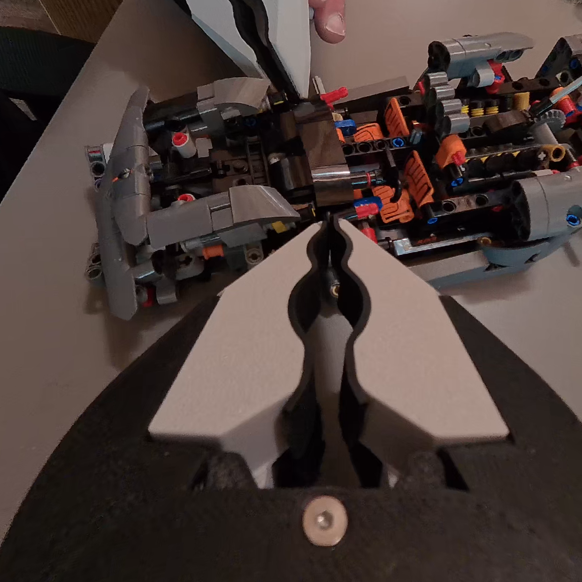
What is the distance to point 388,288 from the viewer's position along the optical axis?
0.311 ft

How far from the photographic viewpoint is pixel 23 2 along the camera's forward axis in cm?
137.6

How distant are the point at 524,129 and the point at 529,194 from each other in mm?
52

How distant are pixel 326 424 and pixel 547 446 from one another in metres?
0.10

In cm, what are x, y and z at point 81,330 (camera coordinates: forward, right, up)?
(17.5, -8.9, -1.6)

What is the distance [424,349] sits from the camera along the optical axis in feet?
0.26

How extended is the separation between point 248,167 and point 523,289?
0.463 feet

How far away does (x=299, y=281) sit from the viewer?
0.10m

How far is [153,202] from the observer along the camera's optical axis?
0.17m

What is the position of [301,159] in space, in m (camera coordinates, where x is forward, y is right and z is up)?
(0.152, 0.005, 0.055)

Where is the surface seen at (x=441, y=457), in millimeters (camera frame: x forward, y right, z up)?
(62, 25, -27)

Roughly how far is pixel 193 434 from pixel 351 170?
132mm

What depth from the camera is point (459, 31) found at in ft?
0.78

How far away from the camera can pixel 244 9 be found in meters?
0.17

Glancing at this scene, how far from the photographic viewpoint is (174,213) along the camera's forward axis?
14.3cm

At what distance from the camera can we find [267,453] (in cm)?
7.5
